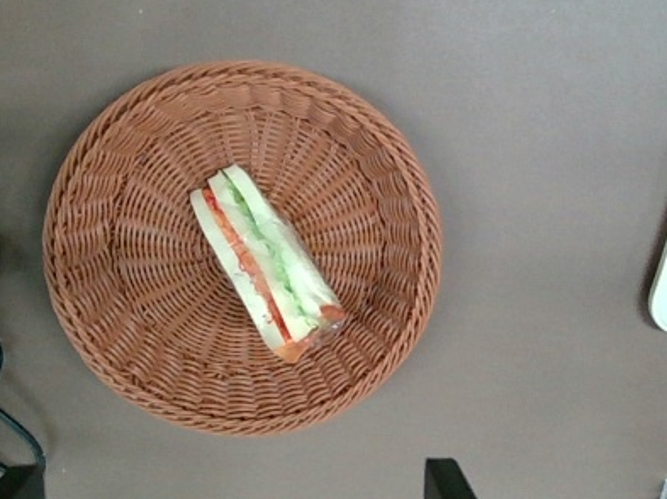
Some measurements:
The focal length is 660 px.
When it comes to actual width, the wider of the basket located at [148, 308] and the sandwich is the basket.
For the basket located at [148, 308] to be centred across the width of the image, it must move to the right.
To place the sandwich at the basket located at [148, 308], the robot would have to move it horizontally to the left in the image.
